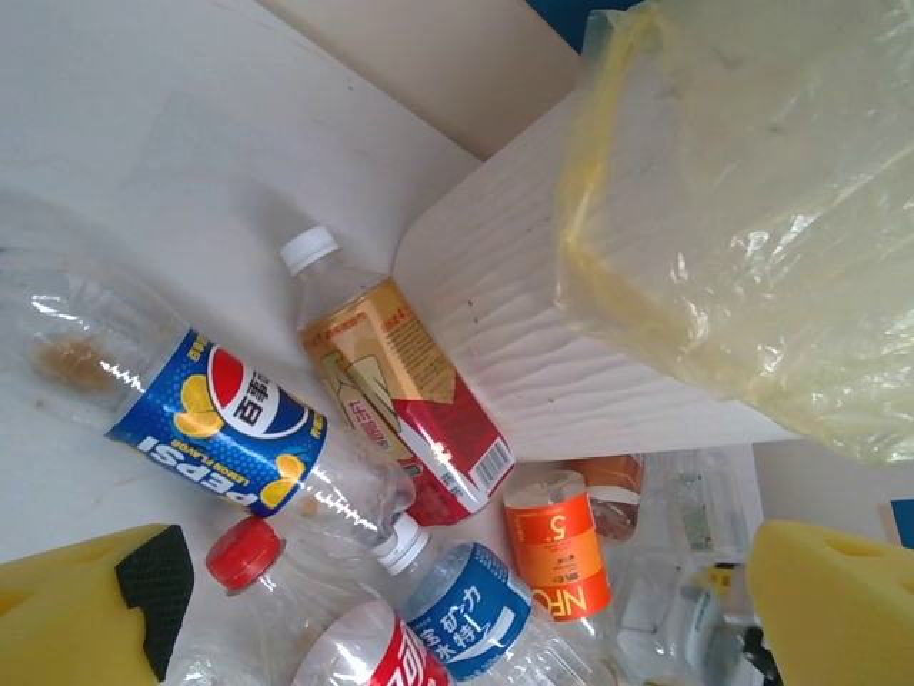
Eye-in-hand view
Suppose the photo fades out column by column, beginning on the left. Is the Pepsi bottle at pixel (214, 429) gone before the middle of the picture?
Answer:
Yes.
To move the Pepsi bottle at pixel (214, 429) farther from the frame's centre, would a left or right pan of the camera help?
Answer:
Right.
For the slowest grab of the pale yellow bin at pixel (714, 215), should the gripper parked at the right or left edge of the picture be used?
Answer:
Left.
